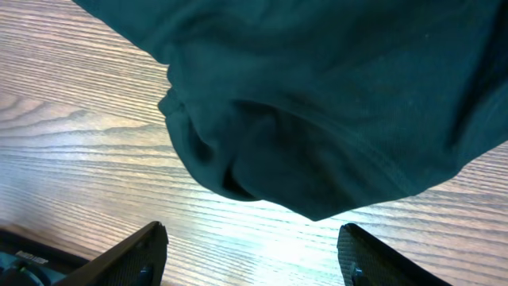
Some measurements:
Q: Is the gripper currently to the right of the black garment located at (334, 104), so that it must move left? True or false?
A: False.
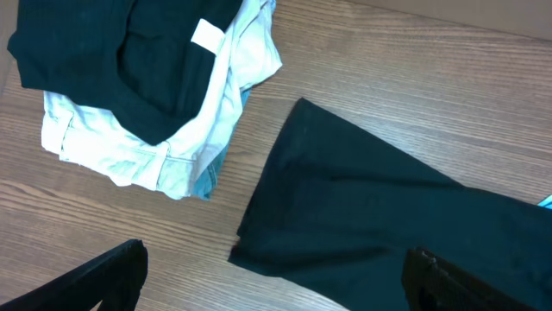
Q: Is the gripper currently to the right of the black garment located at (106, 52), so that it must move left? True or false?
A: True.
